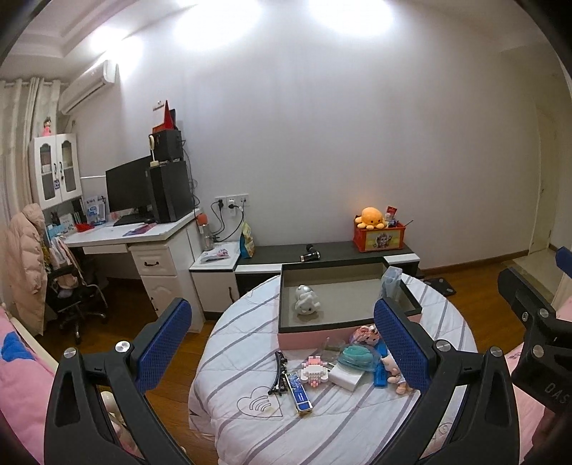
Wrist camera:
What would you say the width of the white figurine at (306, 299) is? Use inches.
About 1.9 inches, judging by the image.

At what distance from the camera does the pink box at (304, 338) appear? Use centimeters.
Somewhere near 35.6 centimeters.

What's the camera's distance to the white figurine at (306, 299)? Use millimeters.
The camera is 435 millimeters from the white figurine at (306, 299).

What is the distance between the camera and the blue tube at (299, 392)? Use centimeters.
Around 26.7 centimeters.

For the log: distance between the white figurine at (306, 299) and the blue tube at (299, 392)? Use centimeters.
Roughly 19.9 centimeters.

